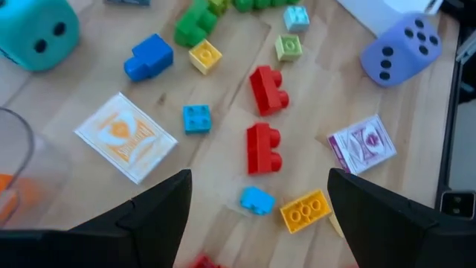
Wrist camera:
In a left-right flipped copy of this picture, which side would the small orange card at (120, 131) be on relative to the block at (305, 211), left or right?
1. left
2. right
2
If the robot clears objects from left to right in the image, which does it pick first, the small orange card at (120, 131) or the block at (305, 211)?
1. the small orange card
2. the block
1
